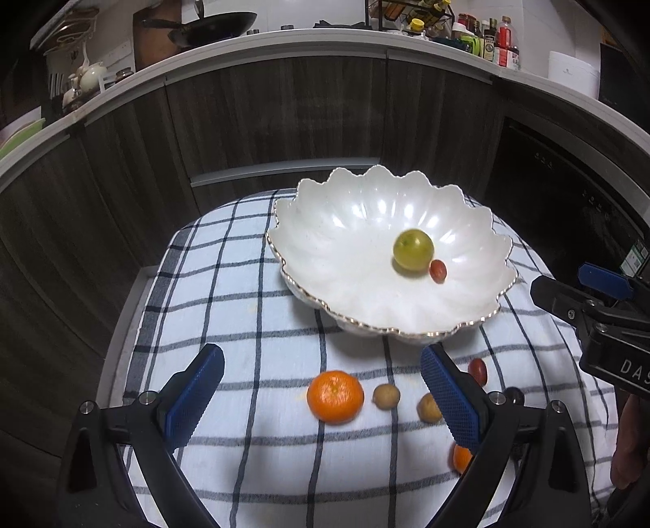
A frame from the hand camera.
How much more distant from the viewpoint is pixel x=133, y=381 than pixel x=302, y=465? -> approximately 1.3 inches
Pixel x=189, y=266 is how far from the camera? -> approximately 11.9 inches
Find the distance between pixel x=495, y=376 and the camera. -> approximately 7.6 inches
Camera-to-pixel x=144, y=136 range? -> approximately 19.9 inches
